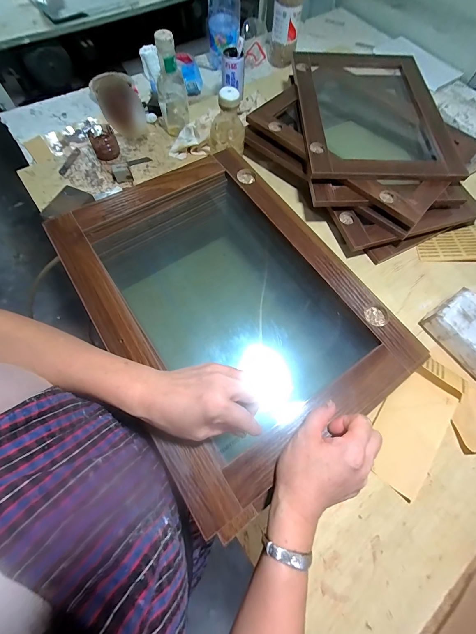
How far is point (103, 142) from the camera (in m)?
0.647
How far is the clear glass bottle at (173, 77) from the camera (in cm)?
63.1
